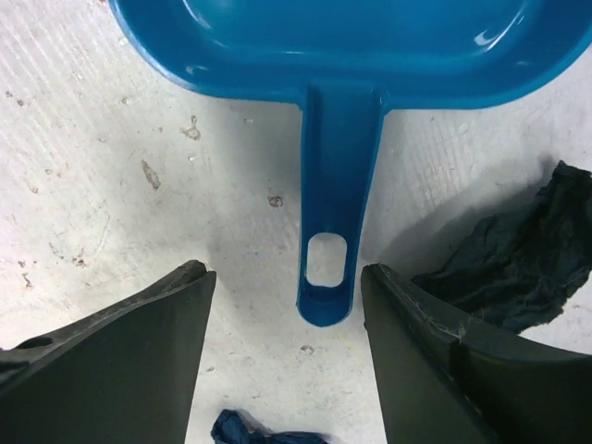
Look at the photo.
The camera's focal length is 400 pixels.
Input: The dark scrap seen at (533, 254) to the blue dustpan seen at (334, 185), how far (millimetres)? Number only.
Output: 73
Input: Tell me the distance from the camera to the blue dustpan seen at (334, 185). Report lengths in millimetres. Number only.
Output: 128
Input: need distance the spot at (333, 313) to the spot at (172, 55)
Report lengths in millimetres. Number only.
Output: 107
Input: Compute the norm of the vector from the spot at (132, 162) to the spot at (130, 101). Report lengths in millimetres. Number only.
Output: 22
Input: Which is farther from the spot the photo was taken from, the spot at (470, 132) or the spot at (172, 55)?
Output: spot at (470, 132)
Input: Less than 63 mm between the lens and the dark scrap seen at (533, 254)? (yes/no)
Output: No.
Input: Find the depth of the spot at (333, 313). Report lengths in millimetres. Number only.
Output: 159
